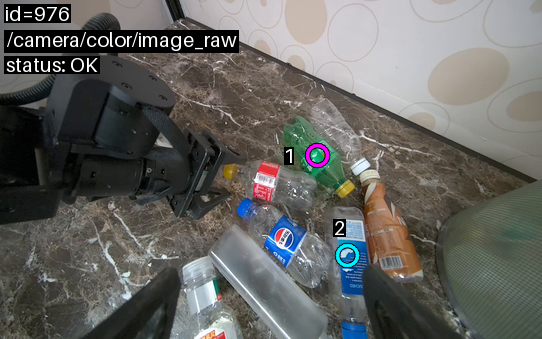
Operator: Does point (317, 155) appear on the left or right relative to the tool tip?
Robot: right
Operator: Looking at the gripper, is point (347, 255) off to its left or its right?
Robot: right
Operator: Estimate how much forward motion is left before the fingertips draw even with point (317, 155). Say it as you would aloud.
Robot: twenty-three centimetres
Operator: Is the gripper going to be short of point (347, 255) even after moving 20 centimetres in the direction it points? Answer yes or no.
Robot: no
